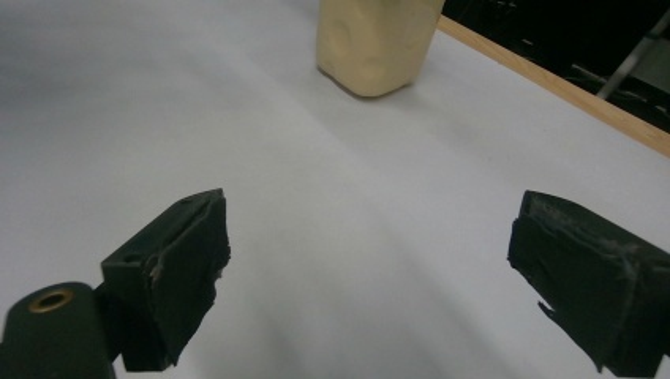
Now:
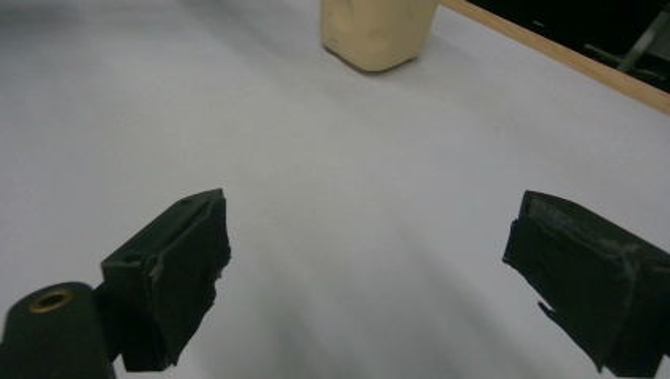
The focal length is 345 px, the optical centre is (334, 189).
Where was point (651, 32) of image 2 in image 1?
[635, 56]
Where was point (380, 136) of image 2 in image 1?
[373, 165]
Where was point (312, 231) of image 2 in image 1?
[302, 265]
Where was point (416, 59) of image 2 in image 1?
[411, 84]
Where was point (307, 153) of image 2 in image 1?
[299, 182]
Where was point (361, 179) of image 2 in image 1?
[353, 210]
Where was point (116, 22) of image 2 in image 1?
[108, 36]
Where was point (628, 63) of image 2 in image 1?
[612, 85]
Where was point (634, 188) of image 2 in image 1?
[621, 225]
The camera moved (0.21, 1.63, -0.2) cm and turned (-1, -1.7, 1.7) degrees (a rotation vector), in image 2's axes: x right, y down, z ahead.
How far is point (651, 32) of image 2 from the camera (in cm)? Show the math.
In image 1: (635, 56)
Lens distortion: small
Without the rotation = (635, 56) rotated by (1, 1.7, -1.7) degrees = (651, 36)
Shift in y = 36 − 32 = 4 px, too small to triangulate
Estimated depth ≈ 122.2 cm
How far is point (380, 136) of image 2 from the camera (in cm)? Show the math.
In image 1: (373, 165)
Lens distortion: small
Without the rotation = (373, 165) rotated by (1, 1.7, -1.7) degrees = (383, 158)
Shift in y = 158 − 136 = 22 px
Pixels from centre = 158 − 189 = -31 px
Depth = (focal length × move down − pixels from centre × move ahead) / shift = (345 × 1.63 − (-31) × (-0.2)) / 22 = (562.35 − 6.2) / 22 = 556.15 / 22 = 25.3 cm
